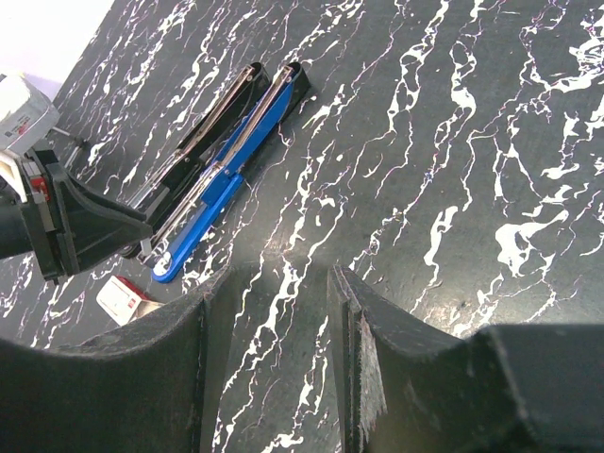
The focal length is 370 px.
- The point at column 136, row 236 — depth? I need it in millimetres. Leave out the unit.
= 353
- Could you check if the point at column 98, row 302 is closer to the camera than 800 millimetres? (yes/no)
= yes
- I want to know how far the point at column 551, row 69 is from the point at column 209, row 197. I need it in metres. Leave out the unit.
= 0.337
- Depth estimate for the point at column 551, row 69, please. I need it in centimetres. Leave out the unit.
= 30.1
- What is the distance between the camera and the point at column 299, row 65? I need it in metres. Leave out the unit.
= 0.405
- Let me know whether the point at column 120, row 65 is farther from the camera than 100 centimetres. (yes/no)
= no
